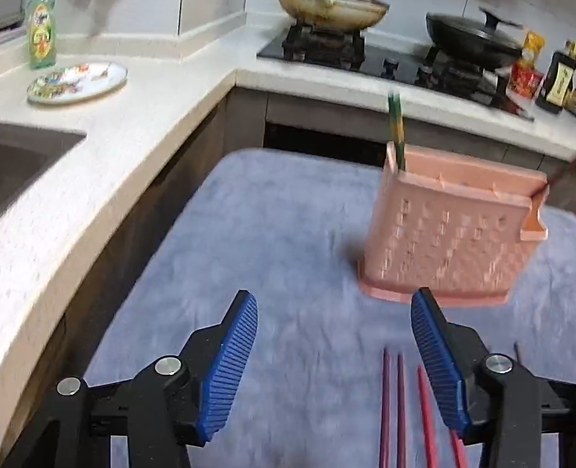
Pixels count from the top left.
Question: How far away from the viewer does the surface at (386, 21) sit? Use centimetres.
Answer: ~106.2 centimetres

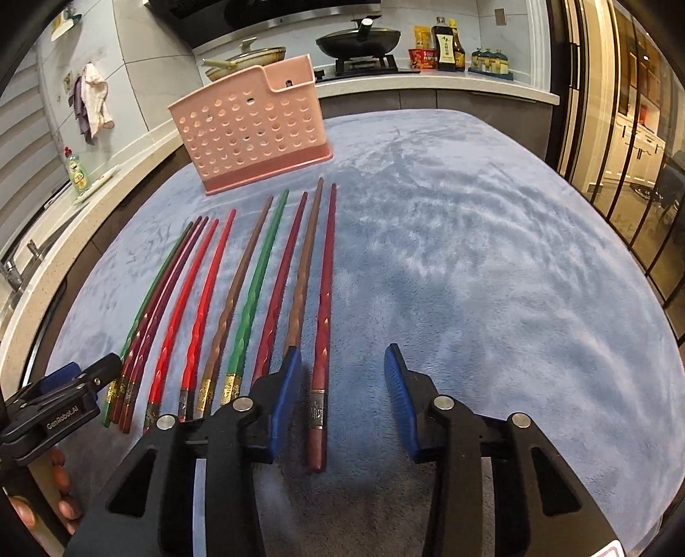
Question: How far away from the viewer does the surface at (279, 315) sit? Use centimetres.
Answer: ~15.9 centimetres

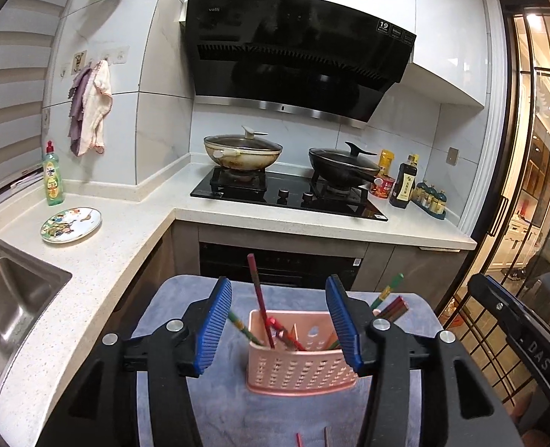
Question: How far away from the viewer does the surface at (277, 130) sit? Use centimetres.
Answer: ~112.9 centimetres

